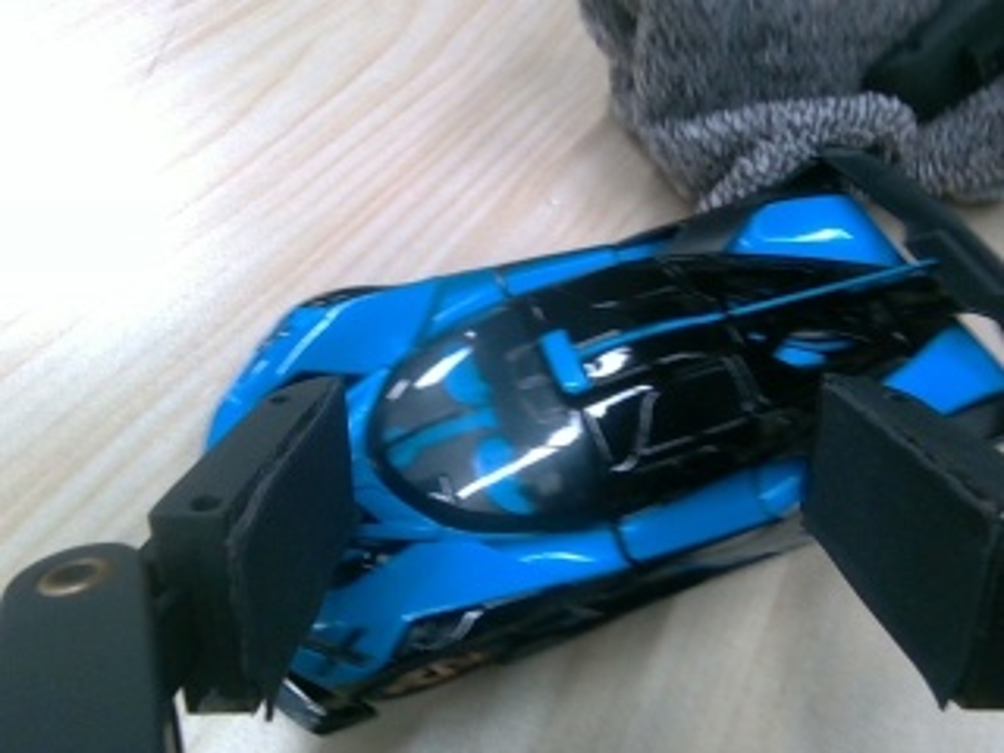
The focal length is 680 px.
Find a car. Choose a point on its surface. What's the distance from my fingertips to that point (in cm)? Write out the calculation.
Where the fingertips would meet: pixel (577, 416), depth ~ 11.2 cm
Car: pixel (582, 384), depth ~ 10.6 cm
Forward = object depth - fingertip depth = 10.6 - 11.2 = -0.6 cm
Right of the fingertips ~ 0.0 cm
Down from the fingertips ~ -0.5 cm
Distance = sqrt(forward**2 + right**2 + down**2) = sqrt((-0.6)**2 + 0.0**2 + (-0.5)**2) = 0.8 cm
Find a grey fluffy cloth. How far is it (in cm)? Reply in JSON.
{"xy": [738, 70], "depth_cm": 14.7}
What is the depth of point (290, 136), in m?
0.182
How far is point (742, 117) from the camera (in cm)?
14.9
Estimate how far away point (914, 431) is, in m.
0.074
